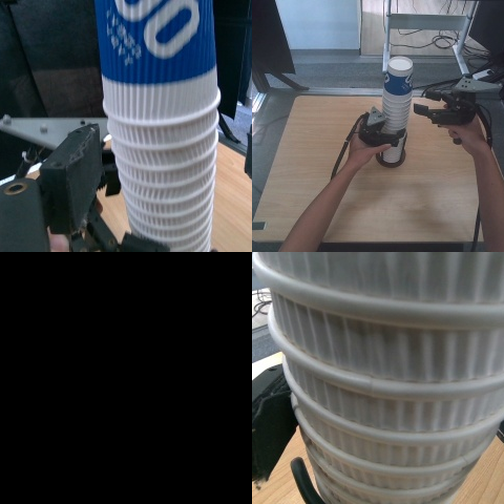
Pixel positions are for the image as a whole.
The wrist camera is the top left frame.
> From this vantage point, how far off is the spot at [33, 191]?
The spot at [33, 191] appears at a camera distance of 6.6 centimeters.
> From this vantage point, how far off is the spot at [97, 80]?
The spot at [97, 80] appears at a camera distance of 134.8 centimeters.
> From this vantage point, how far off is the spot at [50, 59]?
The spot at [50, 59] appears at a camera distance of 120.8 centimeters.
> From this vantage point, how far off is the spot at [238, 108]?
The spot at [238, 108] appears at a camera distance of 189.2 centimeters.
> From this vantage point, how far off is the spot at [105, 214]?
The spot at [105, 214] appears at a camera distance of 44.4 centimeters.
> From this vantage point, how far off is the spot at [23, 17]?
The spot at [23, 17] appears at a camera distance of 109.8 centimeters.
